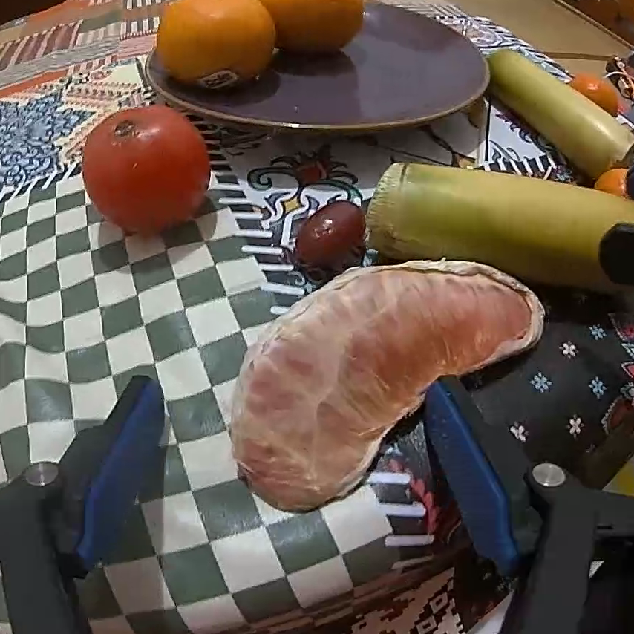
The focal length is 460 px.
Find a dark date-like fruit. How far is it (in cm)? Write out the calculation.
Location: (329, 240)
Edges: (329, 203), (329, 270)
Span in the image = 270 - 203 = 67 px
True span ≈ 2.3 cm
Distance from the camera = focal length · true span / span in the image = 460 · 2.3 / 67 = 15.8 cm
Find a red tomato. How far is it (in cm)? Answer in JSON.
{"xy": [148, 169], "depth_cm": 14.6}
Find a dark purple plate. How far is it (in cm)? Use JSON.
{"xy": [407, 69], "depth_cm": 25.0}
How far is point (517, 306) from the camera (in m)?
0.131
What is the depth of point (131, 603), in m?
0.087
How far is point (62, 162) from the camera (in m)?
0.212
